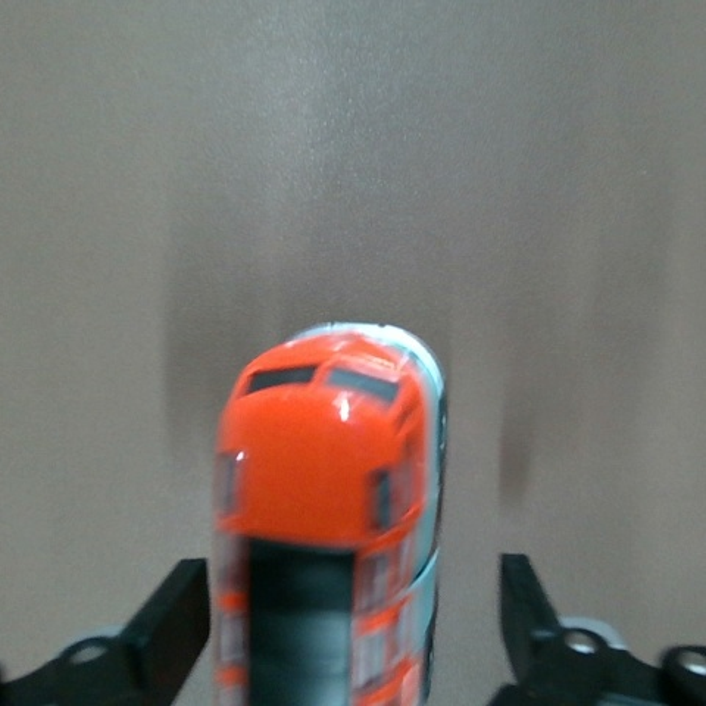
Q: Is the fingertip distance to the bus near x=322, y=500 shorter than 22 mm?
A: No
